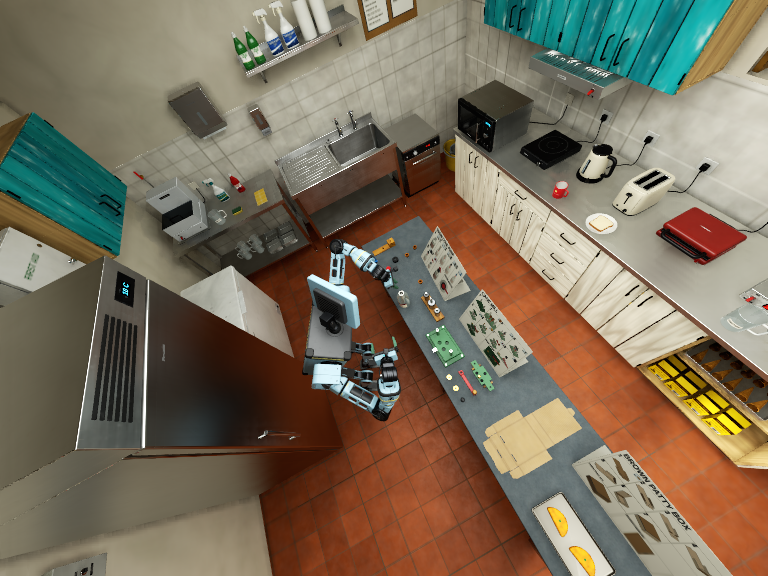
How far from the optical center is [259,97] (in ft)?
8.461

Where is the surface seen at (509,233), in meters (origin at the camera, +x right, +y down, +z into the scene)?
(1.255, -0.545, 2.778)

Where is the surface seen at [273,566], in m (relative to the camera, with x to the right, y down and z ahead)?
(-0.834, 2.102, 2.097)

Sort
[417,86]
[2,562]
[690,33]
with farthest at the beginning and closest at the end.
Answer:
1. [417,86]
2. [690,33]
3. [2,562]

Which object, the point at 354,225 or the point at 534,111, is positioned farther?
the point at 354,225

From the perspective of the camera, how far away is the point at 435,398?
95.13 inches

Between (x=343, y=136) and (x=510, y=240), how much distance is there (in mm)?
2125

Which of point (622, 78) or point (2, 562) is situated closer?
point (2, 562)

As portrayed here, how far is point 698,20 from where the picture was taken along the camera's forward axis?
1.237 metres

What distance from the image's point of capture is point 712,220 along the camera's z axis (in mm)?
1610

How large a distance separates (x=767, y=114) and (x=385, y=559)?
3.446 metres

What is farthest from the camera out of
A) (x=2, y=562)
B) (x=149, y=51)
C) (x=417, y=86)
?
(x=417, y=86)

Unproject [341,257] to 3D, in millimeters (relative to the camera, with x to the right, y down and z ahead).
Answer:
(-267, -191, 1744)

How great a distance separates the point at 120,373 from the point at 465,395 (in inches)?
60.12

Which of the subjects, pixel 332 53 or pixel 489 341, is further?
pixel 332 53

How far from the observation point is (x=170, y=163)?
2663 millimetres

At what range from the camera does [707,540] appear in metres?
1.697

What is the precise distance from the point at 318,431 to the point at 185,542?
909 mm

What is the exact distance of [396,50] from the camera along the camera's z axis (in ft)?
9.096

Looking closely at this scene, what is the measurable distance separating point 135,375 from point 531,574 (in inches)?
98.94

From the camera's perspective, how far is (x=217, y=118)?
96.70 inches

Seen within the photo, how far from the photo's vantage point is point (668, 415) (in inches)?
79.57

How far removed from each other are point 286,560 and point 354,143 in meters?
3.888
